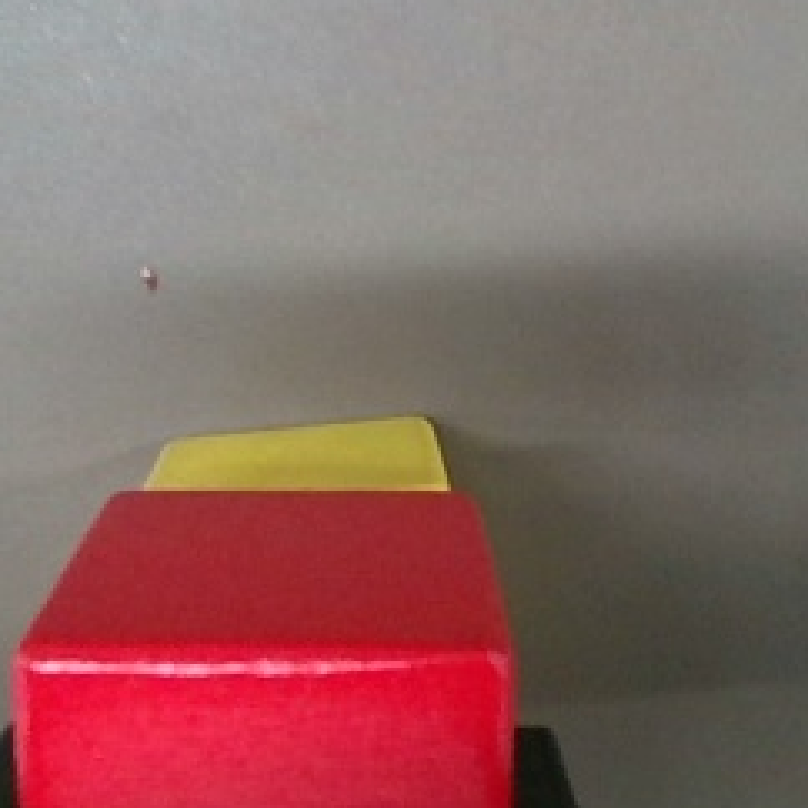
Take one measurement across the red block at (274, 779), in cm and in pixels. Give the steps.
True size ≈ 5.0 cm
Edge pixels: (21, 779), (509, 779)
Apparent size = 509 - 21 = 488 px
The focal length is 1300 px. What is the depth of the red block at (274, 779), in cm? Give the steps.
Distance from the camera = focal length · true size / apparent size = 1300 · 5.0 / 488 = 13.3 cm
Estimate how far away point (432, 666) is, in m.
0.131
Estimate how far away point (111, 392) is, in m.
0.235
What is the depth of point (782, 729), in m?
0.247
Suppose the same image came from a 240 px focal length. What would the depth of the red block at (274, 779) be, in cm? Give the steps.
Distance from the camera = focal length · true size / apparent size = 240 · 5.0 / 488 = 2.5 cm
